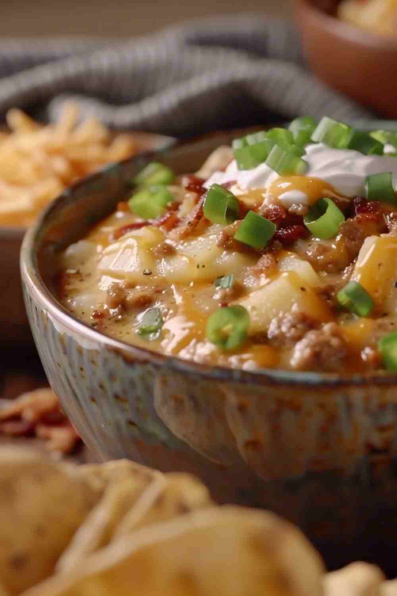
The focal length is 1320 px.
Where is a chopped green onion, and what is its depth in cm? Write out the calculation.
Pixel: (228, 327)
Endpoints: (214, 343), (244, 308)
Size in the image = √((244 - 214)² + (343 - 308)²) = 46 px
Real size ≈ 1.2 cm
Distance from the camera = focal length · real size / size in the image = 1320 · 1.2 / 46 = 34.4 cm
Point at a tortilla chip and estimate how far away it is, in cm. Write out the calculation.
Pixel: (106, 514)
Endpoints: (62, 570), (140, 470)
Size in the image = √((140 - 62)² + (570 - 470)²) = 127 px
Real size ≈ 2.6 cm
Distance from the camera = focal length · real size / size in the image = 1320 · 2.6 / 127 = 27.0 cm
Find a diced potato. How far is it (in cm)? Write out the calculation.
Pixel: (284, 302)
Endpoints: (238, 303), (319, 297)
Size in the image = √((319 - 238)² + (303 - 297)²) = 81 px
Real size ≈ 2.2 cm
Distance from the camera = focal length · real size / size in the image = 1320 · 2.2 / 81 = 35.9 cm
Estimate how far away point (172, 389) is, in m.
0.33
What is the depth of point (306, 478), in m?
0.33
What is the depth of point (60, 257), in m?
0.42
